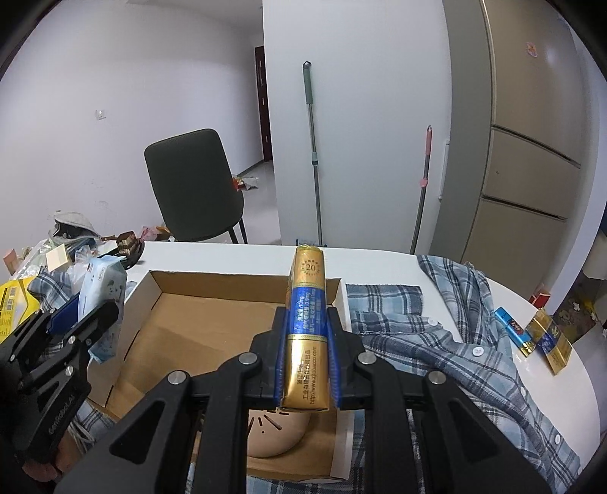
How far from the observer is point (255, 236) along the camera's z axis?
6.563 ft

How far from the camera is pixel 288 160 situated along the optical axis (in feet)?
4.02

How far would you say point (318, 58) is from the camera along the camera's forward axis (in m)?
0.86

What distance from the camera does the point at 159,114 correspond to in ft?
5.21

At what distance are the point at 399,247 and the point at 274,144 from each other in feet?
3.12

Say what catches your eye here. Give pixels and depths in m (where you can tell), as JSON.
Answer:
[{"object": "blue plaid shirt", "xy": [455, 349]}, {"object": "box", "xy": [170, 330], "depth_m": 0.226}, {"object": "dark chair", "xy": [193, 186], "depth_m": 0.914}, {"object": "white table", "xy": [235, 254], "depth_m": 0.358}]

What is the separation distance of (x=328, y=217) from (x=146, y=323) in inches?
48.11

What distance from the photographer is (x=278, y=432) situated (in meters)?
0.13

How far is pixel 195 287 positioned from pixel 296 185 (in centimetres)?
113.2

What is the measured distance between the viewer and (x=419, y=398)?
2.35 inches

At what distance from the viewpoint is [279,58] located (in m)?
0.89

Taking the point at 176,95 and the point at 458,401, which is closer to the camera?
the point at 458,401

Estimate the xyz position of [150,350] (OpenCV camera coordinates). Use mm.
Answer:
(-169, 107, 202)

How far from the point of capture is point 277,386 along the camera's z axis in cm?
6.8

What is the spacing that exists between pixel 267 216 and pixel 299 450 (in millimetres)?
2265

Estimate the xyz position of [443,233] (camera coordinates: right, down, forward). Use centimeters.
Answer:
(73.2, -10.7, 105.3)

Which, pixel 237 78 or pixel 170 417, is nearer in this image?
pixel 170 417

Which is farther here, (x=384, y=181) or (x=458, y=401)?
(x=384, y=181)
